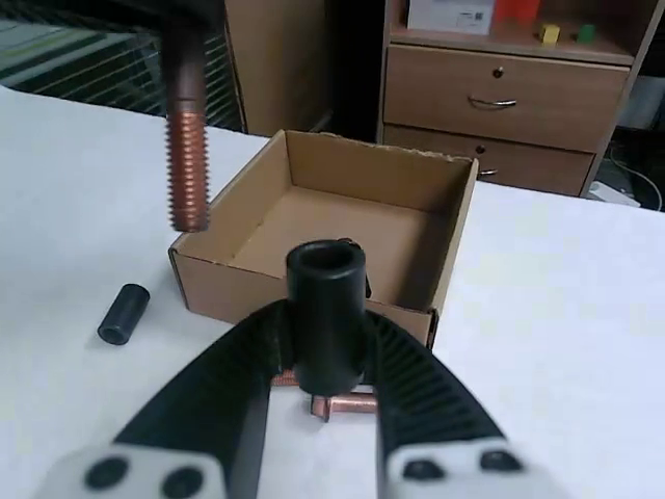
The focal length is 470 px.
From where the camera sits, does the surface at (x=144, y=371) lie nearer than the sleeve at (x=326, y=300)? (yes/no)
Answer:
no
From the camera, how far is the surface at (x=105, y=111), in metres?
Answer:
0.528
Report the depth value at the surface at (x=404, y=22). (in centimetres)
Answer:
126.5
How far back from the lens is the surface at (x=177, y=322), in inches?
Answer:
11.5
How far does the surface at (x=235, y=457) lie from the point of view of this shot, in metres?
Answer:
0.079
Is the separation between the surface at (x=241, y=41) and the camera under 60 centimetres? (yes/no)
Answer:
no
